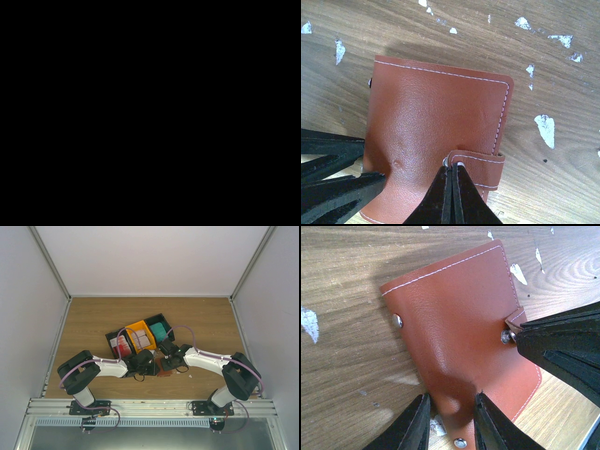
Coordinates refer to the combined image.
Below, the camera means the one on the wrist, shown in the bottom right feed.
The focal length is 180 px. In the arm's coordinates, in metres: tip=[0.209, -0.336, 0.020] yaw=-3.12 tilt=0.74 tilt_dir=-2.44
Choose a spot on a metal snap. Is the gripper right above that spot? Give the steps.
Metal snap: at (397, 320)
Where the gripper would land: (451, 405)
Error right in the picture ≈ -0.028 m
Error up in the picture ≈ 0.043 m
Picture right, in the arm's axes = (cos(yaw), sin(yaw)) = (cos(-3.12), sin(-3.12)) = (-1.000, -0.022)
Picture up, in the arm's axes = (-sin(yaw), cos(yaw)) = (0.022, -1.000)
Move = error right × picture right + error up × picture up = -0.028 × (-1.000, -0.022) + 0.043 × (0.022, -1.000) = (0.029, -0.042) m
New position = tip + move = (0.209, -0.336) + (0.029, -0.042) = (0.238, -0.378) m
Distance to move = √(0.029² + (-0.042)²) = 0.051 m
Lined up (within 0.02 m)? 0.051 ≥ 0.02, so no
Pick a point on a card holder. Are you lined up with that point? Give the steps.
Card holder: at (455, 333)
Where the gripper would land: (451, 405)
Error right in the picture ≈ -0.002 m
Error up in the picture ≈ 0.037 m
Picture right, in the arm's axes = (cos(yaw), sin(yaw)) = (cos(-3.12), sin(-3.12)) = (-1.000, -0.022)
Picture up, in the arm's axes = (-sin(yaw), cos(yaw)) = (0.022, -1.000)
Move = error right × picture right + error up × picture up = -0.002 × (-1.000, -0.022) + 0.037 × (0.022, -1.000) = (0.003, -0.037) m
New position = tip + move = (0.209, -0.336) + (0.003, -0.037) = (0.212, -0.373) m
Distance to move = √(0.003² + (-0.037)²) = 0.037 m
Lined up (within 0.02 m)? 0.037 ≥ 0.02, so no
